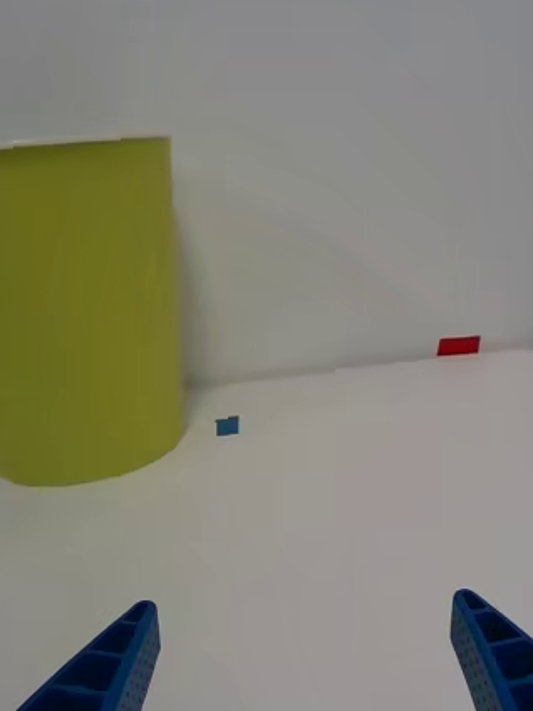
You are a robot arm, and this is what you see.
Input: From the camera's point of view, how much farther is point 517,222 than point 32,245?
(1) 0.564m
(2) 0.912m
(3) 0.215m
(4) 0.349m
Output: 3
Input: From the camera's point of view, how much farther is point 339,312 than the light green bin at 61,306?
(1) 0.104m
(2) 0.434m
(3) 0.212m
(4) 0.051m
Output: 3
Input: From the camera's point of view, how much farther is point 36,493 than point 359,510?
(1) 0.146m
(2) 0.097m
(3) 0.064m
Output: 3
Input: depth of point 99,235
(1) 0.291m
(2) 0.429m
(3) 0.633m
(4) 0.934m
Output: 2
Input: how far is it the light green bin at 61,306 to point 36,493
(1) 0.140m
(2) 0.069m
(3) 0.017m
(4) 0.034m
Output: 1
